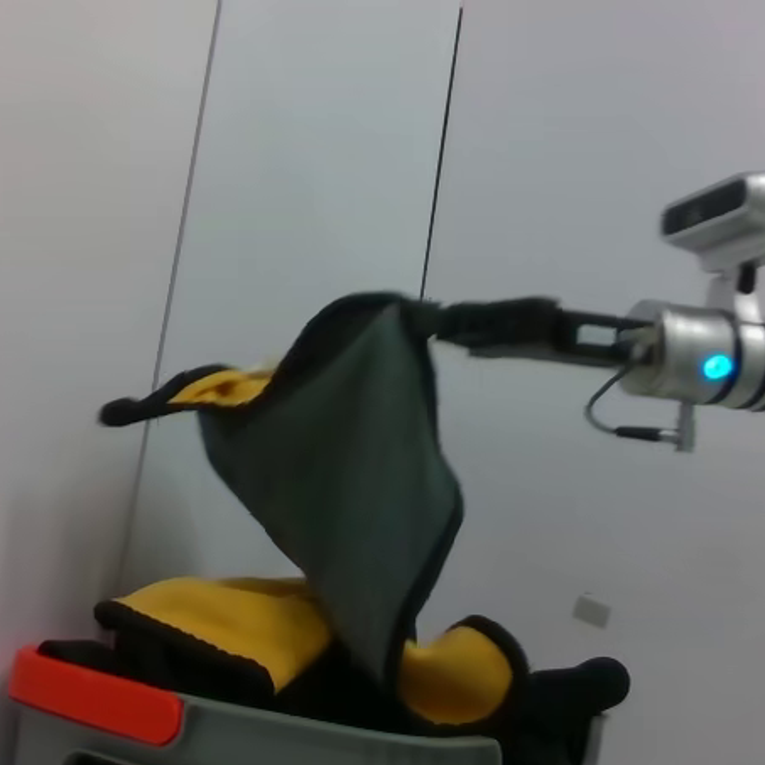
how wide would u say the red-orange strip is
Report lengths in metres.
Around 0.024 m
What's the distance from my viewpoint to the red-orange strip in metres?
Around 0.492 m
